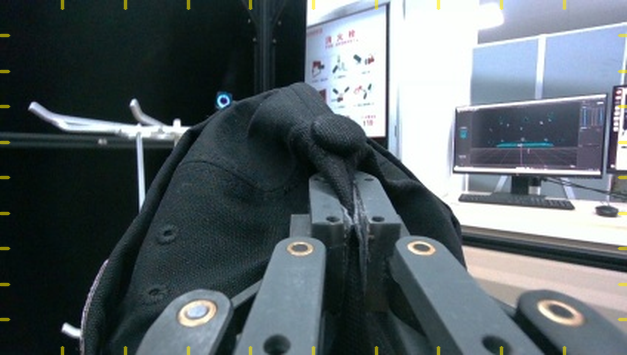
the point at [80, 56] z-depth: 36.1 inches
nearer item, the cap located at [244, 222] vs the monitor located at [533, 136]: The cap
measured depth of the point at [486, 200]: 57.1 inches
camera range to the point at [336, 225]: 3.2 inches
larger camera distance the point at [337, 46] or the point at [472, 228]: The point at [337, 46]
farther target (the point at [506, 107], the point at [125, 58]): The point at [506, 107]
